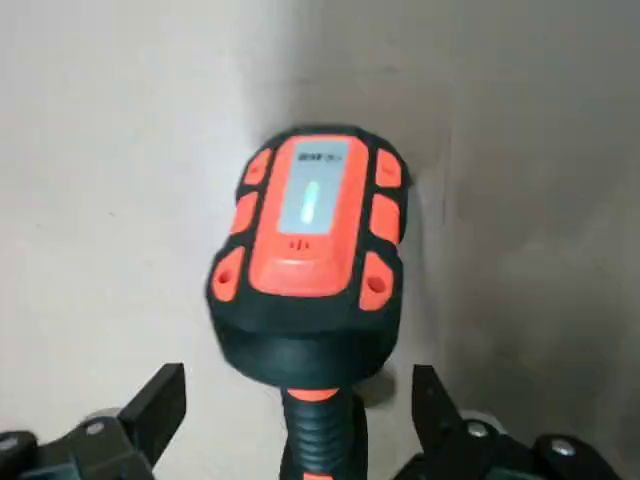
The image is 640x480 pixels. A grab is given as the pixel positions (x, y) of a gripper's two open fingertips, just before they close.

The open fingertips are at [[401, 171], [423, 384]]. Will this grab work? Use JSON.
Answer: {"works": false, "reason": "slips"}

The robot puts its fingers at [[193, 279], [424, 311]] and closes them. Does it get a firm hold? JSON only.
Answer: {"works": true}

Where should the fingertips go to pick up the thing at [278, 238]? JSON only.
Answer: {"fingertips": [[228, 178], [402, 364]]}

